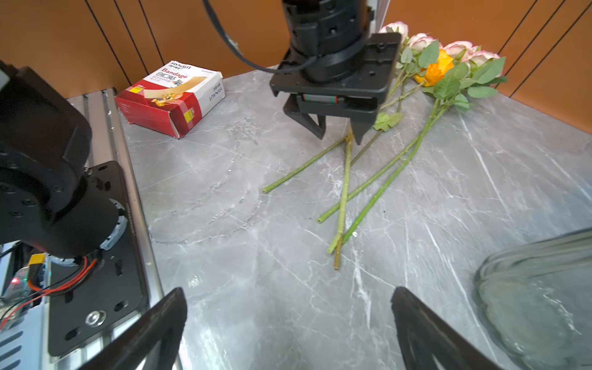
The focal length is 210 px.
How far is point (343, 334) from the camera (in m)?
0.185
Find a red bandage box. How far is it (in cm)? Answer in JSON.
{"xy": [165, 103], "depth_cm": 31.0}
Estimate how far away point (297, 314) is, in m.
0.192
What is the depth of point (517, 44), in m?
0.445
